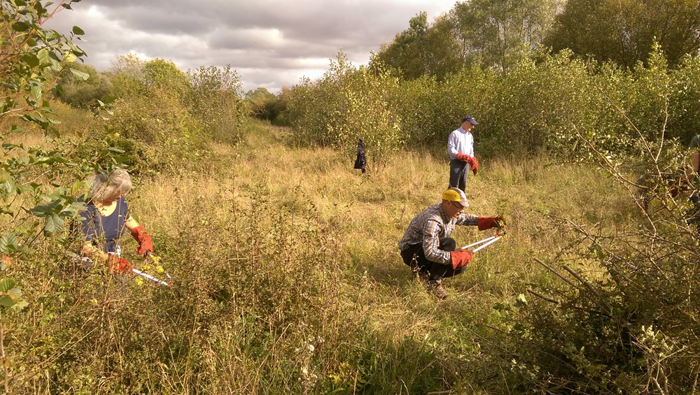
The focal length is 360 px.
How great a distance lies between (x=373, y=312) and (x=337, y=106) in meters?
10.5

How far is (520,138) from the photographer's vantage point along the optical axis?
1019 cm

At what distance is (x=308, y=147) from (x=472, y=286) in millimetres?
10691

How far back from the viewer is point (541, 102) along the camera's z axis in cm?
945

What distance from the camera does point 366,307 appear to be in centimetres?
323

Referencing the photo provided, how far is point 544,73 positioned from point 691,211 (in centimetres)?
805

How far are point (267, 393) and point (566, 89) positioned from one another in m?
9.65

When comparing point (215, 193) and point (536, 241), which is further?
point (215, 193)

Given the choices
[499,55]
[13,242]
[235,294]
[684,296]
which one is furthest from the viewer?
[499,55]

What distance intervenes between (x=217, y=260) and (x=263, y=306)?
1.66 ft

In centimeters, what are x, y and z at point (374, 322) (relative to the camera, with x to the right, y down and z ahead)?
(20, 105, 303)

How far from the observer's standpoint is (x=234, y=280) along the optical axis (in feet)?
8.93

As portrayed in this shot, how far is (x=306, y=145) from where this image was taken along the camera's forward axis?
47.0 ft

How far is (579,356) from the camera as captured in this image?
5.37 feet

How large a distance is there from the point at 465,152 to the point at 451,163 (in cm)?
31

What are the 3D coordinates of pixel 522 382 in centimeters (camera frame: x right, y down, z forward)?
(88, 94, 184)

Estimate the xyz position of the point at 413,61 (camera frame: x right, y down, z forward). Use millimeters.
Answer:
(4983, -10682, 28391)

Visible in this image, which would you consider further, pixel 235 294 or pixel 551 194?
pixel 551 194

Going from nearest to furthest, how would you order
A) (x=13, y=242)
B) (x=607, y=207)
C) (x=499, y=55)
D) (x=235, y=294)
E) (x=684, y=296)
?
(x=13, y=242) < (x=684, y=296) < (x=235, y=294) < (x=607, y=207) < (x=499, y=55)

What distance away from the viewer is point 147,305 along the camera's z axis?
2.43m

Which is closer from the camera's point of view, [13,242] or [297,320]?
[13,242]

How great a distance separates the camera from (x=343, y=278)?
139 inches

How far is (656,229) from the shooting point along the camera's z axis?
5.96 feet
